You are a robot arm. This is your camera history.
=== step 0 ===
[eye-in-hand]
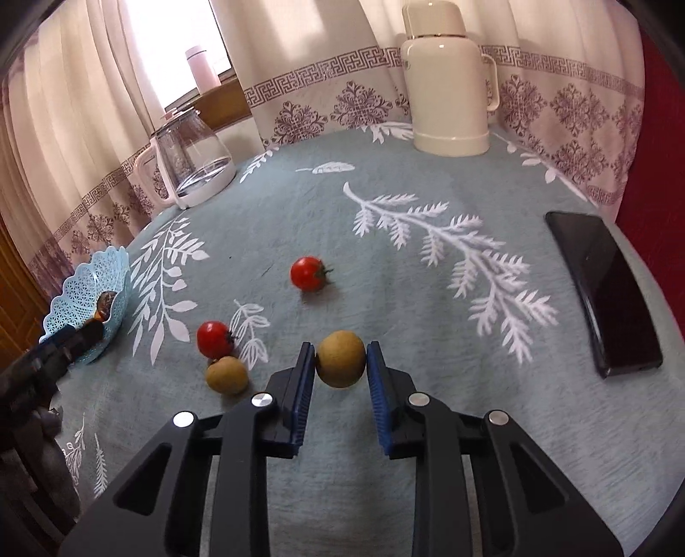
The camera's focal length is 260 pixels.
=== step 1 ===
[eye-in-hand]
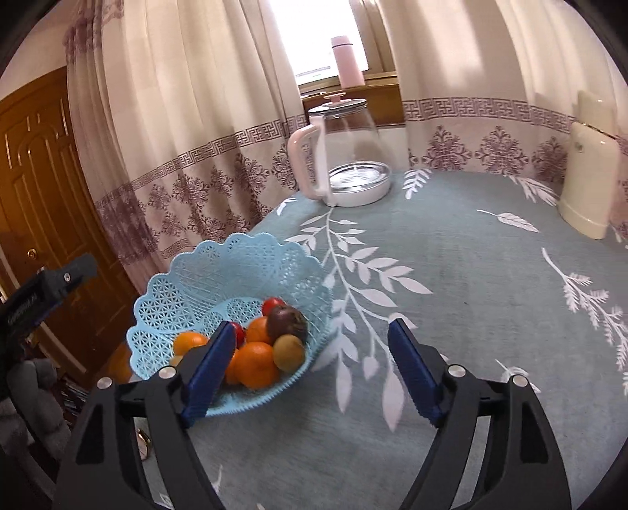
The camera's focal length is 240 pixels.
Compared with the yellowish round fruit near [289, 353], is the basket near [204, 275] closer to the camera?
Nope
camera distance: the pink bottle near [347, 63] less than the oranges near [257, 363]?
Nope
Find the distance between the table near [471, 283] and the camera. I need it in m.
0.225 m
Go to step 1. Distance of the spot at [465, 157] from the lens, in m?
0.470 m
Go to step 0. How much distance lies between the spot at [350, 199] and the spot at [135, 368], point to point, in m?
0.298 m
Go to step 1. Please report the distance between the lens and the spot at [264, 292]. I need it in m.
0.285 m
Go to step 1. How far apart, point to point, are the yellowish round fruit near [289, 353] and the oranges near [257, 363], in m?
0.027 m
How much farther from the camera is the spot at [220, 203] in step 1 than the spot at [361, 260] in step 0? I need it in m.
0.610 m
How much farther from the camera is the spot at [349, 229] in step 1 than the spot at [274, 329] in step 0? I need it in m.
0.176 m
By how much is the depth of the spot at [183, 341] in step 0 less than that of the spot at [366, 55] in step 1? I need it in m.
0.317 m
